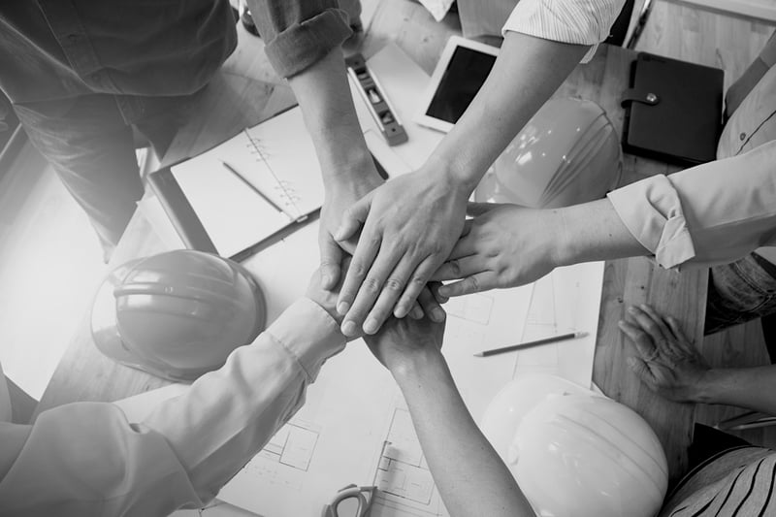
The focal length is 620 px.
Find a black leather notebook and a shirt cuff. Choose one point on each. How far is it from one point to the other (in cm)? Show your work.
Black leather notebook: pixel (672, 110), depth ≈ 110.5 cm
Shirt cuff: pixel (656, 219), depth ≈ 81.6 cm
Gap across the image ≈ 26.5 cm
Depth gap = 110.5 − 81.6 = 28.9 cm
Distance = √(gap across the image² + depth gap²) = √(26.5² + 28.9²) = 39.2 cm
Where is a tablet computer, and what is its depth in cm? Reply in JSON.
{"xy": [455, 81], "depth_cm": 114.1}
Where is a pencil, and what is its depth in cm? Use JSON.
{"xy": [532, 343], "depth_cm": 94.6}
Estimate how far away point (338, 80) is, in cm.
101.0
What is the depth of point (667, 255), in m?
0.81
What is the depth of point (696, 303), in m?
0.98
